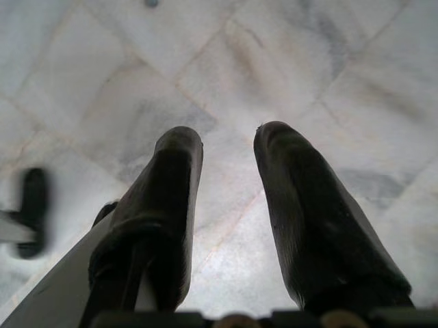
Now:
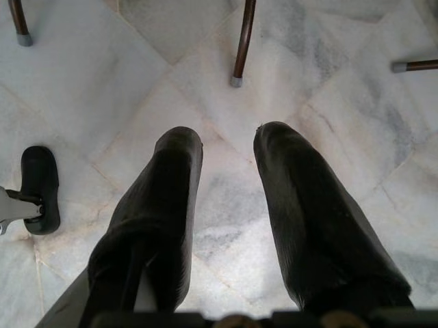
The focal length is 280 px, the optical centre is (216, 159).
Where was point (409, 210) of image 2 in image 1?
[353, 124]
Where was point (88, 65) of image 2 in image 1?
out of view
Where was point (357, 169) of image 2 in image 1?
[292, 84]
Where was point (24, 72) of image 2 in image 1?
out of view
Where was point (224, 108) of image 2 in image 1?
[141, 30]
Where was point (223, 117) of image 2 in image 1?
[142, 39]
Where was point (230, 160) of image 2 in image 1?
[154, 84]
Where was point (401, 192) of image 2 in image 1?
[342, 105]
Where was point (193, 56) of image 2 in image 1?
out of view
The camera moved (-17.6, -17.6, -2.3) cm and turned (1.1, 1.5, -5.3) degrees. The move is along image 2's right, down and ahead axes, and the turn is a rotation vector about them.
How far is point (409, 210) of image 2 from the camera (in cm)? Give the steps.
Same point in image 1: (353, 124)
Lens distortion: small
Corrected for the turn = (353, 124) rotated by (-1.1, -1.5, 5.3) degrees = (346, 142)
Shift in y = 142 - 210 = -68 px
Pixels from centre = 142 - 159 = -17 px
Depth = (focal length * move down - pixels from centre * move ahead) / shift = (280 * (-17.6) - (-17) * (-2.3)) / (-68) = (-4928 - 39.1) / (-68) = -4967.1 / (-68) = 73.0 cm
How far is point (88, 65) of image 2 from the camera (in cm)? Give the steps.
Same point in image 1: out of view, so can't triangulate
Estimated depth ≈ 62.9 cm
